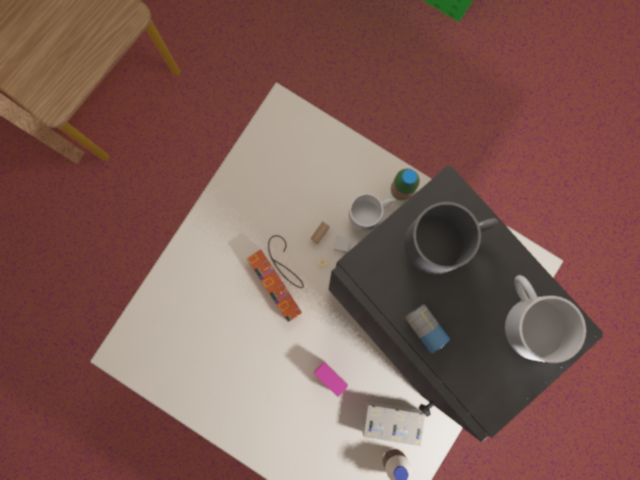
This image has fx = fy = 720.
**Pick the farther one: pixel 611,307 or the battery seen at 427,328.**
Pixel 611,307.

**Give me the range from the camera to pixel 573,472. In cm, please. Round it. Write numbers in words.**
Two hundred thirty-one centimetres.

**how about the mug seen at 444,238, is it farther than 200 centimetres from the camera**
No.

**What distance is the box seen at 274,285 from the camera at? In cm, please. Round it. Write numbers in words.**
One hundred sixty centimetres.

